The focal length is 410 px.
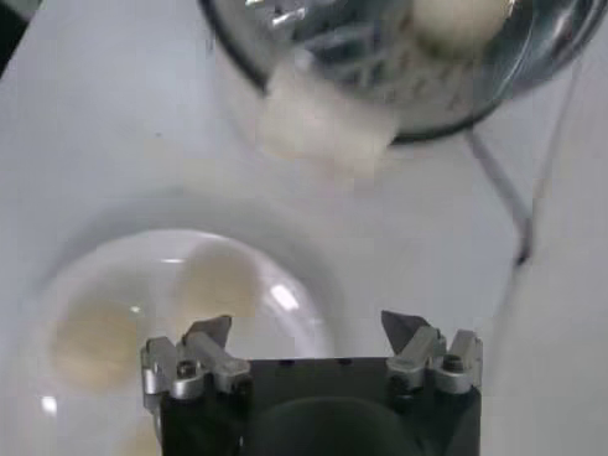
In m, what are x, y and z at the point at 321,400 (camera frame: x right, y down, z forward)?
(0.006, 0.059, 0.138)

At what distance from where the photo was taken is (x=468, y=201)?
1.602 ft

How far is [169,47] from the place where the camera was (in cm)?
43.5

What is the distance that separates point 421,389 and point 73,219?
37.8 cm

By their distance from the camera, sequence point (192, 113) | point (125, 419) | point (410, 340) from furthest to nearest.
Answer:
point (192, 113), point (125, 419), point (410, 340)

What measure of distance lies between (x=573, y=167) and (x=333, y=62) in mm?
382

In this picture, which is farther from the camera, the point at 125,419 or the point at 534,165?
the point at 534,165

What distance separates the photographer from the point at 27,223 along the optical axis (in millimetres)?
393

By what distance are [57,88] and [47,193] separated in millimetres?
108

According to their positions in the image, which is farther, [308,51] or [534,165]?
[534,165]

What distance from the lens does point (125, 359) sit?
393 mm

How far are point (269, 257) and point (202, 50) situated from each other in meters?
0.235

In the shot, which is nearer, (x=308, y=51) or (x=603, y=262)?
(x=308, y=51)

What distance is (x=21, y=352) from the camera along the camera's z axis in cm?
36.8

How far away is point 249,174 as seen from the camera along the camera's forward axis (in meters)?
0.440

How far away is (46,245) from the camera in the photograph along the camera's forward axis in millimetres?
394

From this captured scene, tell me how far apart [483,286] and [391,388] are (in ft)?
1.240

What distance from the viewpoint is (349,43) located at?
12.39 inches

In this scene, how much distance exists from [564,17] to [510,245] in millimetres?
276

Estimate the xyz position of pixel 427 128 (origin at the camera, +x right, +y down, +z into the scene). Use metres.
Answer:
(0.090, -0.072, 0.299)

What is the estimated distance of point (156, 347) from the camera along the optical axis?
17.0 centimetres

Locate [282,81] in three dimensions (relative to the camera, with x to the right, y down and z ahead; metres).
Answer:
(-0.013, -0.089, 0.249)

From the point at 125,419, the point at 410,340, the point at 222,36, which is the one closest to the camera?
the point at 410,340
